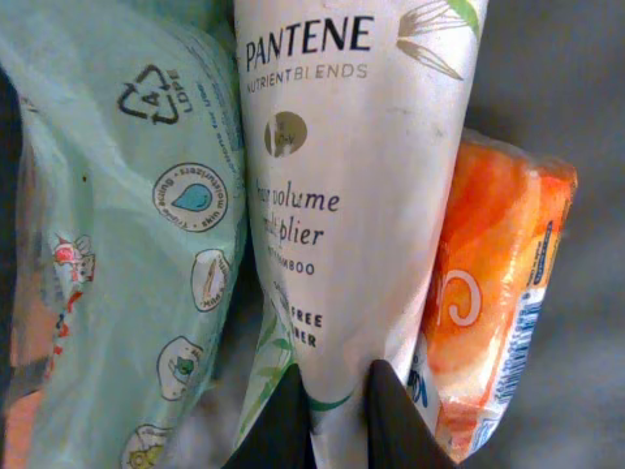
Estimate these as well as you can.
Is the green packet at (166, 93) located left of the jaws in this frame?
Options: No | Yes
Yes
For the white Pantene sachet at (357, 67), the stationary target, which direction must the green packet at (166, 93) be moved horizontally in the image?
Options: right | left
right
Should the gripper move down or up in the image if it needs to close in on the white Pantene sachet at (357, 67)?
Options: down | up
up
Is it true that advancing the gripper 40 millimetres would make its fingertips undershoot the green packet at (166, 93)?
Options: No | Yes
No
